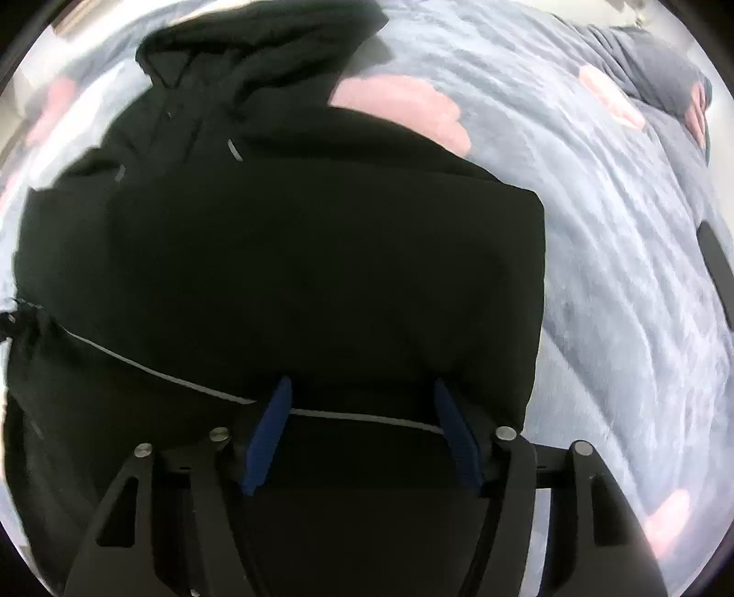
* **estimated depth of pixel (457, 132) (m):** 0.178
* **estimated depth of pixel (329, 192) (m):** 0.119
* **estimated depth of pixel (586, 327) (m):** 0.146
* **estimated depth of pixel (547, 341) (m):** 0.146
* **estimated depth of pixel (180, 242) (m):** 0.116
